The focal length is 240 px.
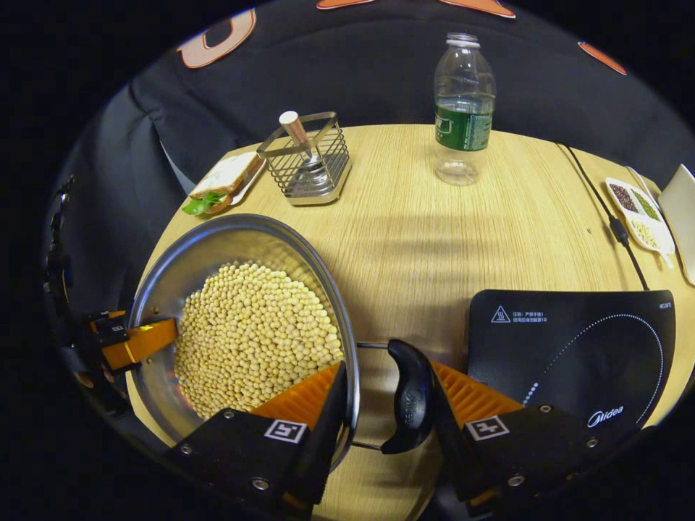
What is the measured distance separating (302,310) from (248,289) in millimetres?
68

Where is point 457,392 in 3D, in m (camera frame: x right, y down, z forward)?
(0.052, 0.076, 0.088)

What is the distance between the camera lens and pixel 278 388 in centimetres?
16.5

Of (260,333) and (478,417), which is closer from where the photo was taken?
(478,417)

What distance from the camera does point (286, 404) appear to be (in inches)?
3.59

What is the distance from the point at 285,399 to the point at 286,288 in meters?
0.129

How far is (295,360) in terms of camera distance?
17.8 cm

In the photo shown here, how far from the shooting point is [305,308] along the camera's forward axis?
0.199 metres

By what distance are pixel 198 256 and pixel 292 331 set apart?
0.134 meters

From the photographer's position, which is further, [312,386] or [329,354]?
[329,354]

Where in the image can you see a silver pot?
[166,289]

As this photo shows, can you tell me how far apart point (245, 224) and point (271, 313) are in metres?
0.096

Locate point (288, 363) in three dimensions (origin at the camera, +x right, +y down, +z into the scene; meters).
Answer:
(-0.054, 0.100, 0.178)

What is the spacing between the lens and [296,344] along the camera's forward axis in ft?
0.609

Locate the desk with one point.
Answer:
(438, 239)

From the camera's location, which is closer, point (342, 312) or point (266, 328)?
point (342, 312)

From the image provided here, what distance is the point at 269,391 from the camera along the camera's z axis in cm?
16.5

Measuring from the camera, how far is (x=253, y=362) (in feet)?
0.609

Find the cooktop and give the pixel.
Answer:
(568,354)

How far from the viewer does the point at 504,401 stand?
0.070 meters
